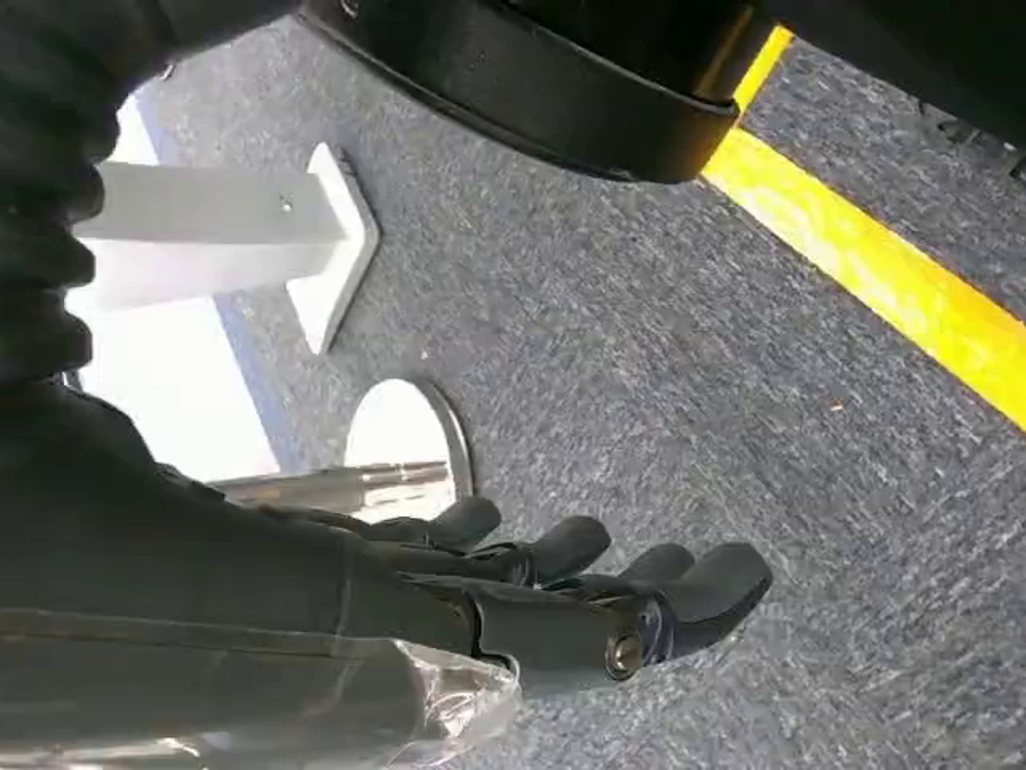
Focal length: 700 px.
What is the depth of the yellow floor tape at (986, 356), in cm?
47.5
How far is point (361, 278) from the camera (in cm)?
111.9
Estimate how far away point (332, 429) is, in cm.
123.0
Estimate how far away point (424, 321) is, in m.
1.006
